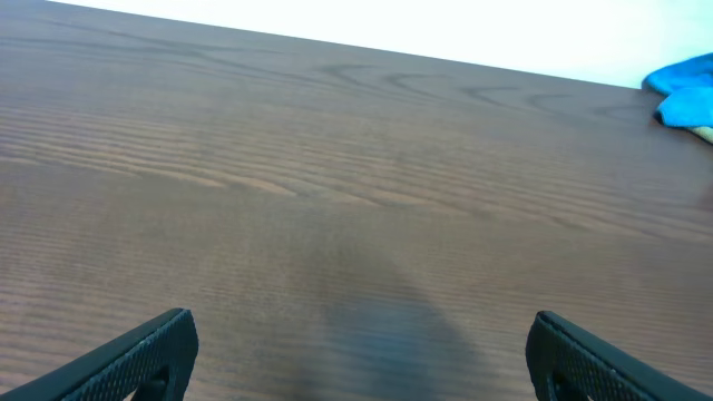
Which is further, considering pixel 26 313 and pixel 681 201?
pixel 681 201

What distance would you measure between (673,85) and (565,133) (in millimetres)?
273

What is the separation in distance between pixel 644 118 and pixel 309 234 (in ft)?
1.746

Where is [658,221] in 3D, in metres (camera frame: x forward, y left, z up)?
(0.360, -0.301, -0.020)

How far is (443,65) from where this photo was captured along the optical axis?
561mm

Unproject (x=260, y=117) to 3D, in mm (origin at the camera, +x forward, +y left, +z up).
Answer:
(395, 109, 91)

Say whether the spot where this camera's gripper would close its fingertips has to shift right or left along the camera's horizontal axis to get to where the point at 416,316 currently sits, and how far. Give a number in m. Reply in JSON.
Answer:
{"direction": "right", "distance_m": 0.040}

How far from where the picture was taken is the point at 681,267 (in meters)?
0.317

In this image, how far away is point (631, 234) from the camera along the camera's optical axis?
340 millimetres

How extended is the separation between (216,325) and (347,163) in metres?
0.193

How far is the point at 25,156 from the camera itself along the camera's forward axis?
0.309 m

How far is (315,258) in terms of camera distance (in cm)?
27.4

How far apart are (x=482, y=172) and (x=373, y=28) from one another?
0.330m

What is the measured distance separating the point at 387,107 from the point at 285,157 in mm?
159

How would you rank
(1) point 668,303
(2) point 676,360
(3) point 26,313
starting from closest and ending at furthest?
(3) point 26,313 < (2) point 676,360 < (1) point 668,303

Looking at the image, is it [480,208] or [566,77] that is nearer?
[480,208]

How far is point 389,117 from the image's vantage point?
43.0 cm

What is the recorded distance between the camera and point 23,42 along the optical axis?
0.445 m

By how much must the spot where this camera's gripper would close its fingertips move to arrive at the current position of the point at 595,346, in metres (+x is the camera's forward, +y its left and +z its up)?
(-0.023, -0.048, 0.004)

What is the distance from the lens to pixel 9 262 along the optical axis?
0.787 ft

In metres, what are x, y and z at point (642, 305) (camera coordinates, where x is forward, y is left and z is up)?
(0.282, -0.223, -0.083)

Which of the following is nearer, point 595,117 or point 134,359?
point 134,359

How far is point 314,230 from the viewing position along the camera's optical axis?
11.56 inches

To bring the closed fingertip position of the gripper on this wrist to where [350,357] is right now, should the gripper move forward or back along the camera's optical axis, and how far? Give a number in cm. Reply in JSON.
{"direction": "forward", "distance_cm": 13.0}

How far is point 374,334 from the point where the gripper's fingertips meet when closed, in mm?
153

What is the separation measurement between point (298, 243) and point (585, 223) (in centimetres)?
27.1

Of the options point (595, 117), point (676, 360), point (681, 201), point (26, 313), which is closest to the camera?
point (26, 313)
